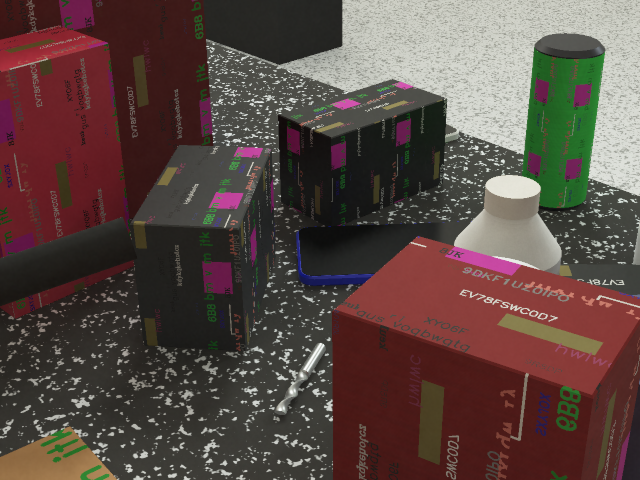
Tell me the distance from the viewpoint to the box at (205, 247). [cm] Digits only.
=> 59.1
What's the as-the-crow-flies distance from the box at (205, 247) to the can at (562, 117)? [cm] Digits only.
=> 31.7
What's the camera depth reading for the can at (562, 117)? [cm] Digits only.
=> 75.0
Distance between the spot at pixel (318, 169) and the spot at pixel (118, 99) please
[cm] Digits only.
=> 16.1
